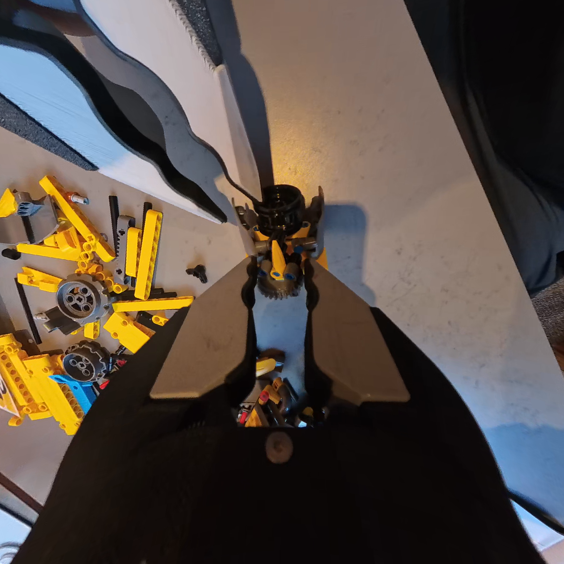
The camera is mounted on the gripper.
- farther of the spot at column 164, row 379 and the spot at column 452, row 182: The spot at column 452, row 182.
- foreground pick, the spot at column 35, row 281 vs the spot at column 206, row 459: The spot at column 206, row 459.
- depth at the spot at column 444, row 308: 18.4 cm.
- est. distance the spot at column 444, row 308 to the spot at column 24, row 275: 34.2 cm.
